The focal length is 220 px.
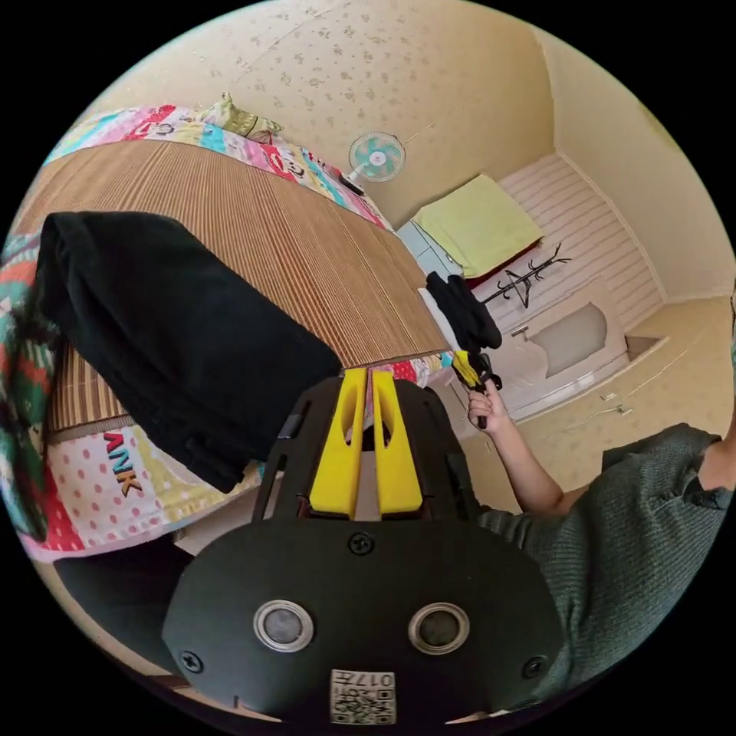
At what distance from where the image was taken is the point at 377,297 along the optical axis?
0.61 metres

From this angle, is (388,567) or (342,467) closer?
(388,567)

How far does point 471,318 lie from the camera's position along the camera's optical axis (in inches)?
32.27

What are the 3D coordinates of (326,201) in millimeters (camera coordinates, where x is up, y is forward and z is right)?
(725, 720, -181)

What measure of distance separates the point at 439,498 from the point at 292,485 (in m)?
0.05

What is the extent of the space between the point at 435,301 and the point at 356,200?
76.2 cm

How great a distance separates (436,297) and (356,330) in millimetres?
651

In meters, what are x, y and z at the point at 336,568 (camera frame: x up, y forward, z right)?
(-0.047, 0.040, -0.008)

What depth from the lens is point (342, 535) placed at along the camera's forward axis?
0.155 ft

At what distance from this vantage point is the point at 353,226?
76.5cm

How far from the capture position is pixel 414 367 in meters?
0.55

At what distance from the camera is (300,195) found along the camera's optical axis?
1.947 feet

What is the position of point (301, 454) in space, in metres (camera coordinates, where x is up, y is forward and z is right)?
(-0.029, 0.074, -0.025)

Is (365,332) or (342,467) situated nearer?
(342,467)

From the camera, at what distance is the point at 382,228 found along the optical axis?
3.333ft

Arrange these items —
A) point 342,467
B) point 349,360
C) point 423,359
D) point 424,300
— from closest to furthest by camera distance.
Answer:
1. point 342,467
2. point 349,360
3. point 423,359
4. point 424,300

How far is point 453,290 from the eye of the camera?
34.73 inches

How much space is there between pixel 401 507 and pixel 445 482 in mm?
18

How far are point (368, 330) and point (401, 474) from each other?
1.470 ft

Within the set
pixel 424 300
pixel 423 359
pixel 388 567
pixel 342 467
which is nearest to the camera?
pixel 388 567

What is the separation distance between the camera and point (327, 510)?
60mm

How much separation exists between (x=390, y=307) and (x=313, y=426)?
0.60 meters
